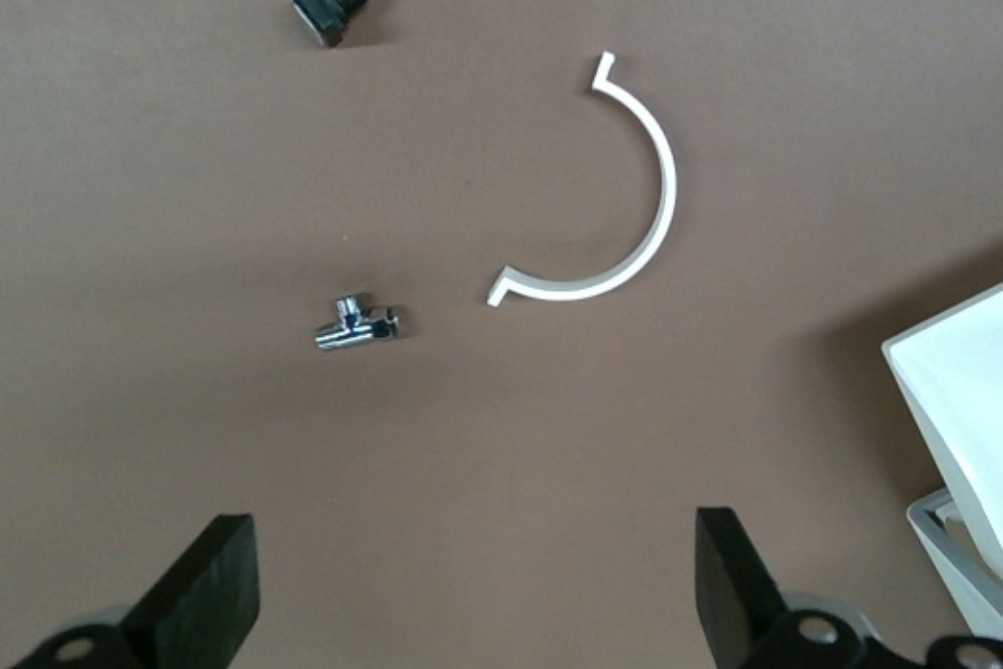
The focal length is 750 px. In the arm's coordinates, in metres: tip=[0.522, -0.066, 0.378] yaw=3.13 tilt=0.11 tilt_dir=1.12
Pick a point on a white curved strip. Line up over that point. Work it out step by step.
White curved strip: at (511, 280)
Where the gripper would land: (538, 230)
Error right in the picture ≈ -0.021 m
Error up in the picture ≈ -0.033 m
Picture right, in the arm's axes = (cos(yaw), sin(yaw)) = (cos(3.13), sin(3.13)) = (-1.000, 0.012)
Picture up, in the arm's axes = (-sin(yaw), cos(yaw)) = (-0.012, -1.000)
Move = error right · picture right + error up · picture up = -0.021 · (-1.000, 0.012) + (-0.033) · (-0.012, -1.000) = (0.021, 0.033) m
New position = tip + move = (0.522, -0.066) + (0.021, 0.033) = (0.543, -0.033) m
Length of the move = √(0.021² + 0.033²) = 0.039 m
Lined up already (within 0.02 m)? 0.039 ≥ 0.02, so no
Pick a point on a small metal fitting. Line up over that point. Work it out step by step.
Small metal fitting: at (357, 324)
Where the gripper would land: (538, 230)
Error right in the picture ≈ -0.134 m
Error up in the picture ≈ -0.066 m
Picture right, in the arm's axes = (cos(yaw), sin(yaw)) = (cos(3.13), sin(3.13)) = (-1.000, 0.012)
Picture up, in the arm's axes = (-sin(yaw), cos(yaw)) = (-0.012, -1.000)
Move = error right · picture right + error up · picture up = -0.134 · (-1.000, 0.012) + (-0.066) · (-0.012, -1.000) = (0.135, 0.064) m
New position = tip + move = (0.522, -0.066) + (0.135, 0.064) = (0.657, -0.002) m
Length of the move = √(0.135² + 0.064²) = 0.149 m
Lined up already (within 0.02 m)? 0.149 ≥ 0.02, so no
